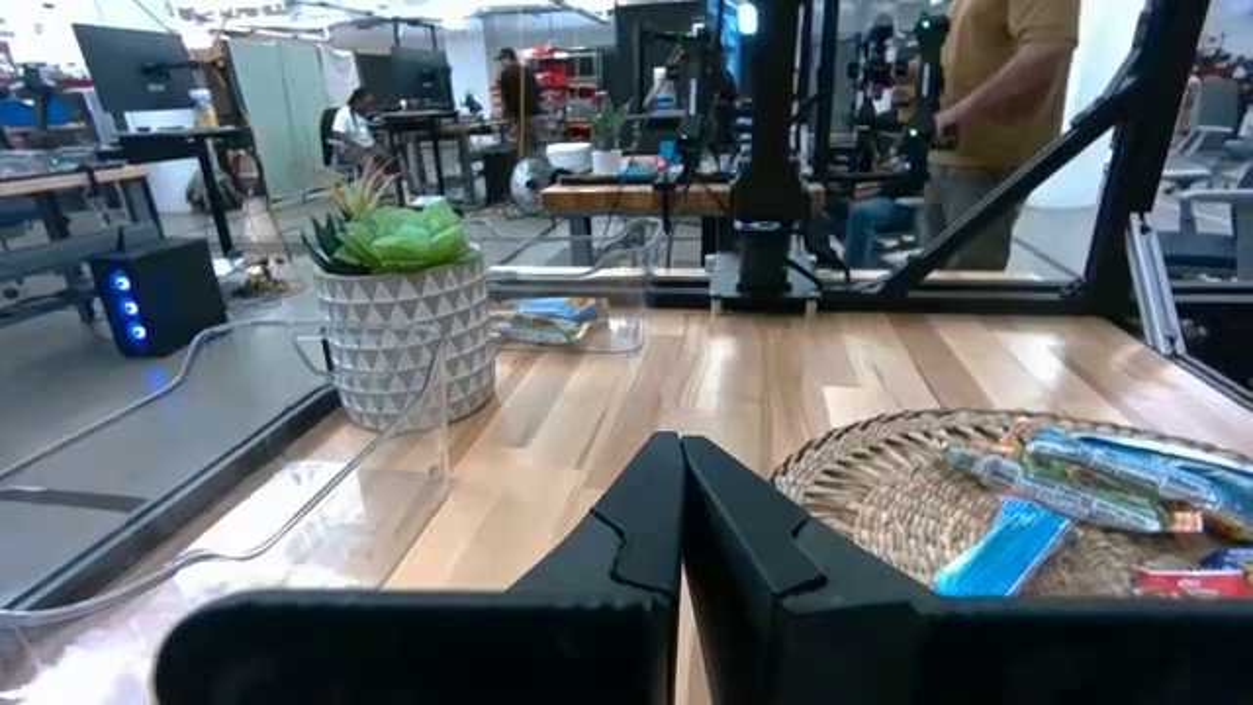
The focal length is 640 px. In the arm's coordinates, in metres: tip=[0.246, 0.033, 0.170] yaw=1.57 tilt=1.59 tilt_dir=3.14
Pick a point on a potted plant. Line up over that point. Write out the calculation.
Potted plant: at (402, 273)
Where the gripper would land: below the picture
Error right in the picture ≈ -0.177 m
Error up in the picture ≈ 0.358 m
Picture right, in the arm's axes = (cos(yaw), sin(yaw)) = (cos(1.57), sin(1.57)) = (0.001, 1.000)
Picture up, in the arm's axes = (-sin(yaw), cos(yaw)) = (-1.000, 0.001)
Move = error right × picture right + error up × picture up = -0.177 × (0.001, 1.000) + 0.358 × (-1.000, 0.001) = (-0.358, -0.177) m
New position = tip + move = (0.246, 0.033) + (-0.358, -0.177) = (-0.112, -0.144) m
Length of the move = √((-0.358)² + (-0.177)²) = 0.399 m
Already lined up (within 0.02 m)? 0.399 ≥ 0.02, so no
